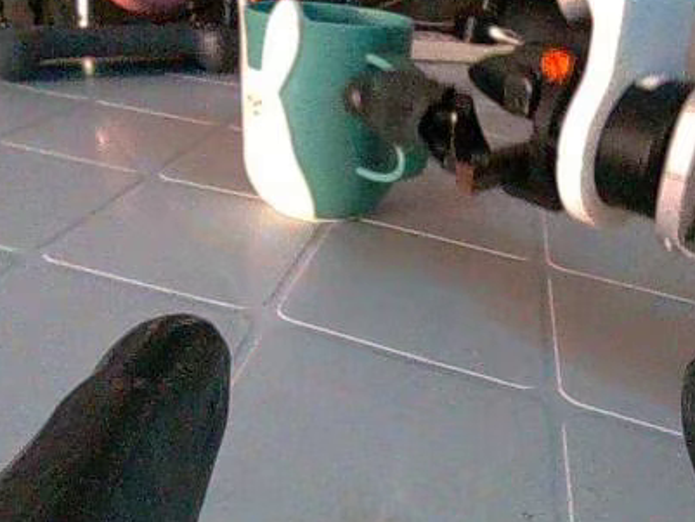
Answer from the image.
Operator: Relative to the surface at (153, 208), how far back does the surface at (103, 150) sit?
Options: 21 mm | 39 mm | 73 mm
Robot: 73 mm
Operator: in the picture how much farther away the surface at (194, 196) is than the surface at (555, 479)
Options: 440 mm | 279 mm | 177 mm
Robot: 177 mm
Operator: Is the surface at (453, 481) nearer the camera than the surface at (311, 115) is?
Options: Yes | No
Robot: Yes
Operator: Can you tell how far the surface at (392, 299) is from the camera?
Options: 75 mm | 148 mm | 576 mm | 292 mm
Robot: 292 mm
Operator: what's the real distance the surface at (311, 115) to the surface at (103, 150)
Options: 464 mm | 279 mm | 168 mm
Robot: 168 mm
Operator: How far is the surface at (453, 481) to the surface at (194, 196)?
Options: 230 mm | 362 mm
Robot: 230 mm
